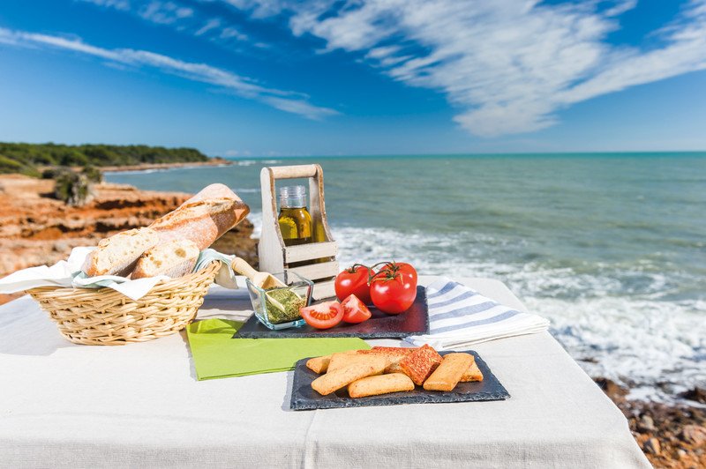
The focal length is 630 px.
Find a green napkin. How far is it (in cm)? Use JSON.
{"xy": [253, 351], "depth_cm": 94.3}
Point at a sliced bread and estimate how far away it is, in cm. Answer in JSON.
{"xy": [119, 252], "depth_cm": 102.9}
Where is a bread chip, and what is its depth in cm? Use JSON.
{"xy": [348, 375], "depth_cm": 79.1}
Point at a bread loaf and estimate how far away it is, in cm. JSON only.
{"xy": [201, 220], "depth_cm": 120.2}
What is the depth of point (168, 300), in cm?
99.3
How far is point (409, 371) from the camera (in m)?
0.806
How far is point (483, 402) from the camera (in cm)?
78.5
